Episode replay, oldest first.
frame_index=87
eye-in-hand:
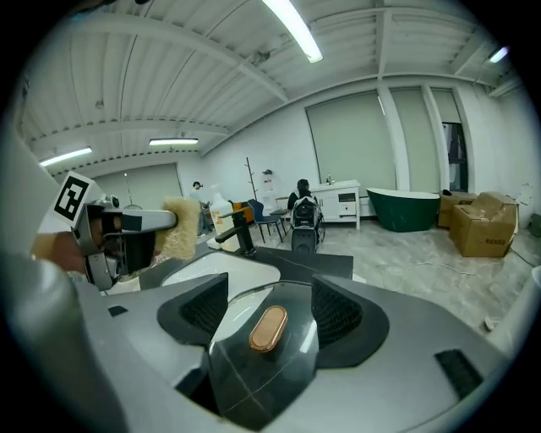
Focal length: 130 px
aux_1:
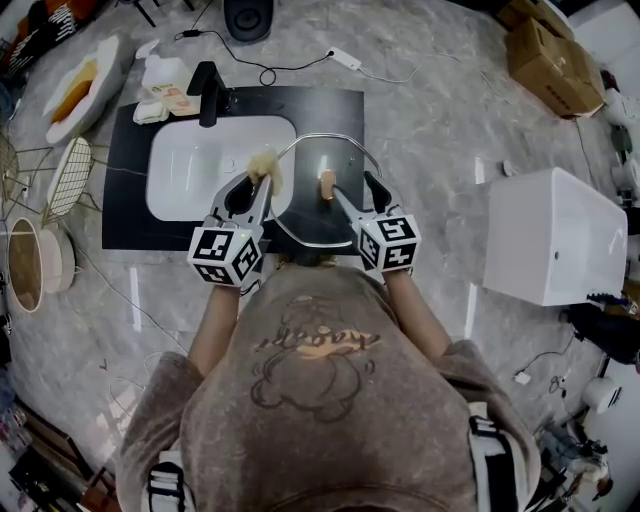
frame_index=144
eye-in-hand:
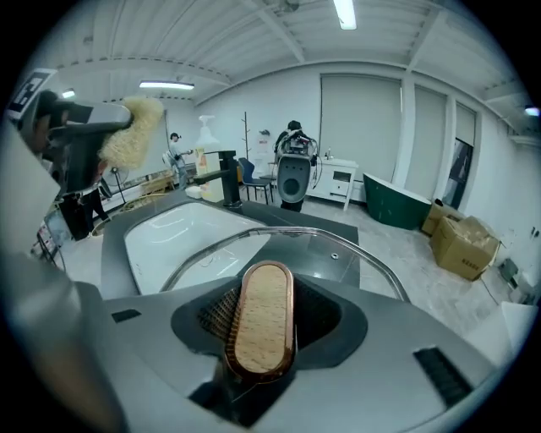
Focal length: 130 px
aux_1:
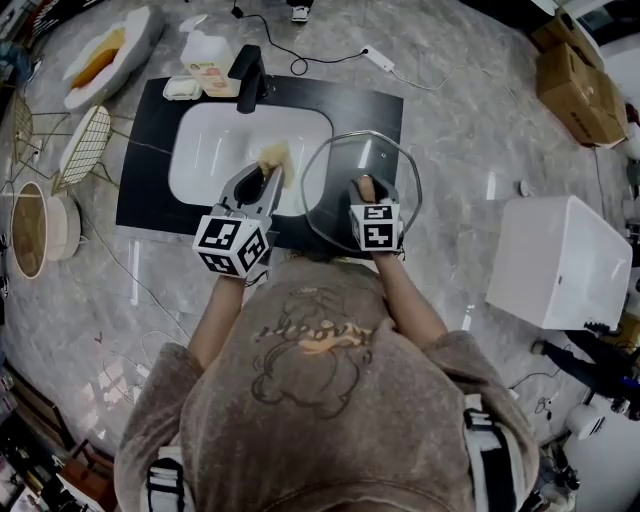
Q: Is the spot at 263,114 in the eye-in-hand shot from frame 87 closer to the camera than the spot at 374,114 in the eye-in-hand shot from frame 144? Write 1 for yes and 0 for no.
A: 0
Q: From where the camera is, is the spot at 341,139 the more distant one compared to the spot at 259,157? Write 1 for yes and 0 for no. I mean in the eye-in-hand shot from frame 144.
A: 0
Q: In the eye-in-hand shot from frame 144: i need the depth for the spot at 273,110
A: 7.9 feet.
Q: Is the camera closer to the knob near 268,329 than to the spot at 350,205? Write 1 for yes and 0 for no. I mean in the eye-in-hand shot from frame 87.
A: 1
